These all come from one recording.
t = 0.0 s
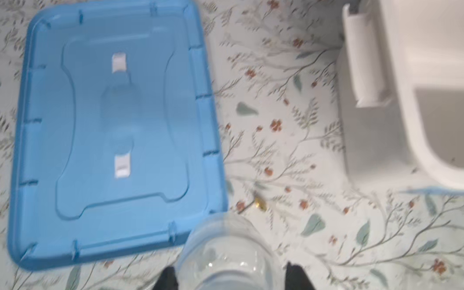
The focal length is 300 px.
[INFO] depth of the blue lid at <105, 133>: 0.378 m
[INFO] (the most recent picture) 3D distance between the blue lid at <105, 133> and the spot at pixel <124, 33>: 0.146 m
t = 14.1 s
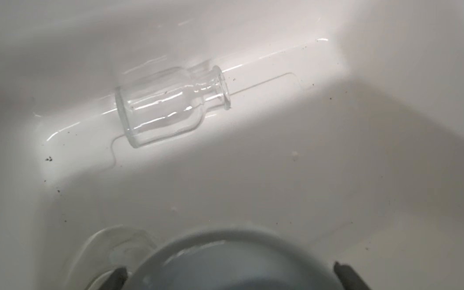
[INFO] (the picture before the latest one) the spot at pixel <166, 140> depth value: 0.380 m
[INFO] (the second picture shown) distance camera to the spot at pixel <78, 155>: 0.230 m
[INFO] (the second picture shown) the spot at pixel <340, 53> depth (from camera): 0.283 m
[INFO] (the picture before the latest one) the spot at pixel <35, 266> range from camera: 0.329 m
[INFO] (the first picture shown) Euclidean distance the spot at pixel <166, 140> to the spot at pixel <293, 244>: 0.193 m
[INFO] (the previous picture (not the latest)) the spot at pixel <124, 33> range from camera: 0.420 m
